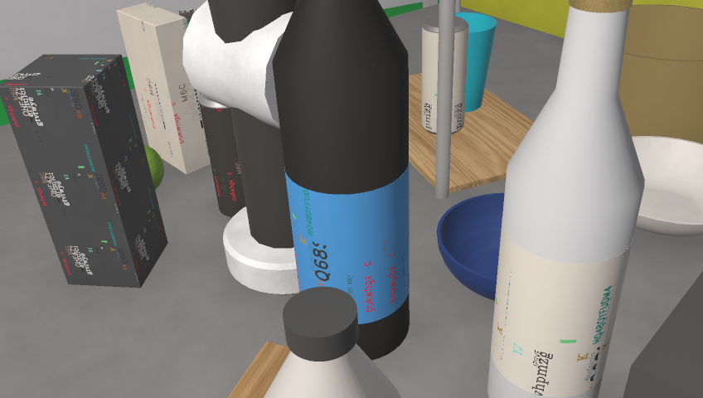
Please tell me the depth of the surface at (690, 35) as seen from the camera. (in cm)
Answer:
85.5
Does the camera see the box located at (164, 85) at a greater distance than the surface at (535, 249)? Reply YES or NO.
Answer:
YES
Depth of the surface at (589, 277) from the viewer in cm?
Answer:
37.7
